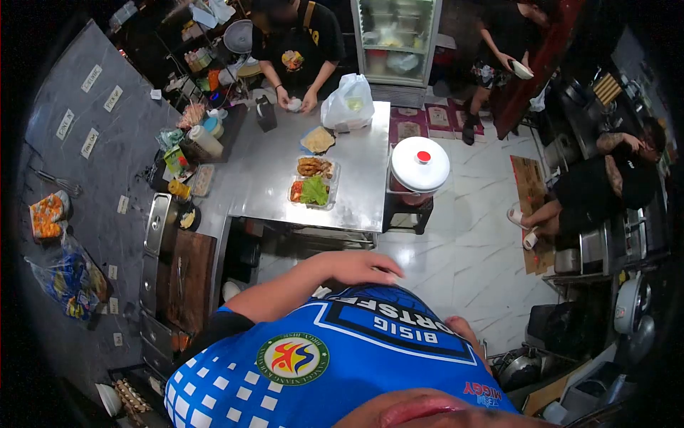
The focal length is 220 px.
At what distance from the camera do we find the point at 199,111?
918 millimetres

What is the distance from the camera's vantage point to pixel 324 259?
1.444 feet

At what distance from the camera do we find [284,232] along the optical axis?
1.540 m

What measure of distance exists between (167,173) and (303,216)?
31.79 inches

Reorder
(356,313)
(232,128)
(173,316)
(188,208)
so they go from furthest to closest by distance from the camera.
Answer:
1. (232,128)
2. (188,208)
3. (173,316)
4. (356,313)

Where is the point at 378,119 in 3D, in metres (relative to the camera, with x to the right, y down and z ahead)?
(0.132, -0.437, 0.952)

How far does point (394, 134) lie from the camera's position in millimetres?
1860

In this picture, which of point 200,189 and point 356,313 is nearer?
point 356,313

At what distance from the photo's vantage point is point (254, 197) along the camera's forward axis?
904mm

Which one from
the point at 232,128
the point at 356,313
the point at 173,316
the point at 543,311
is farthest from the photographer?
the point at 543,311

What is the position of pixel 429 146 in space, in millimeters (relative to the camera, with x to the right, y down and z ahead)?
(354, -296, 897)

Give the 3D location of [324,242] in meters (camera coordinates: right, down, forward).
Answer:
(-0.196, 0.223, 1.660)

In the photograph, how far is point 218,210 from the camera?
2.972 ft

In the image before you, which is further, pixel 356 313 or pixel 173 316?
pixel 173 316

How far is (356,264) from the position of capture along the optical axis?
43.7 cm

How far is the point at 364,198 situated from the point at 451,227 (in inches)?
41.14

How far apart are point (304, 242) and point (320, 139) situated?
91.0 cm

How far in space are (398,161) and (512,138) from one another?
1.739 m

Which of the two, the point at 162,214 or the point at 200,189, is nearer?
the point at 162,214

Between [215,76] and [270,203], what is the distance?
82.05 inches

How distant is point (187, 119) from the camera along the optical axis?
2.957 ft

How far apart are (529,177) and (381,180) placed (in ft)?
5.924

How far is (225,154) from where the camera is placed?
97.0cm
